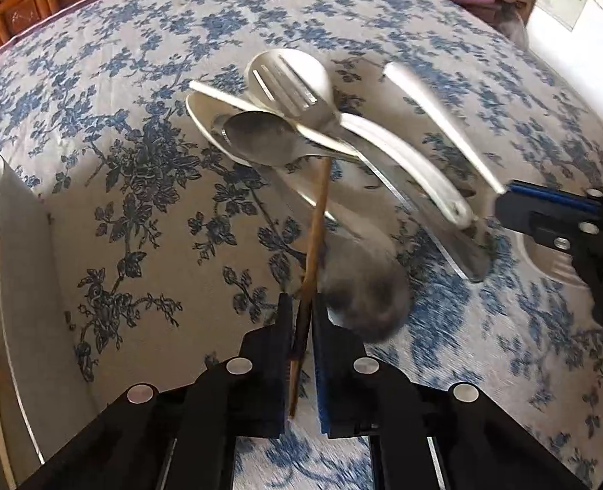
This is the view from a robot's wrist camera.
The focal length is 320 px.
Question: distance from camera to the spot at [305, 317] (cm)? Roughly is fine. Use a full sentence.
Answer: The spot at [305, 317] has a depth from the camera of 12cm.

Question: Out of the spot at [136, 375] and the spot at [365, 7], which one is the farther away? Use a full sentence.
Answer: Given the spot at [136, 375] and the spot at [365, 7], the farther one from the lens is the spot at [365, 7].

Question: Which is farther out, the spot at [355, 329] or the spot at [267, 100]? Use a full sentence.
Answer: Looking at the spot at [355, 329] and the spot at [267, 100], the one further back is the spot at [267, 100].

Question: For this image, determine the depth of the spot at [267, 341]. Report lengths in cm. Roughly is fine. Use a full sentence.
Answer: The distance between the lens and the spot at [267, 341] is 9cm.

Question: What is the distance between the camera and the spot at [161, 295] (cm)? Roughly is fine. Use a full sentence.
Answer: From where the picture was taken, the spot at [161, 295] is about 14cm away.

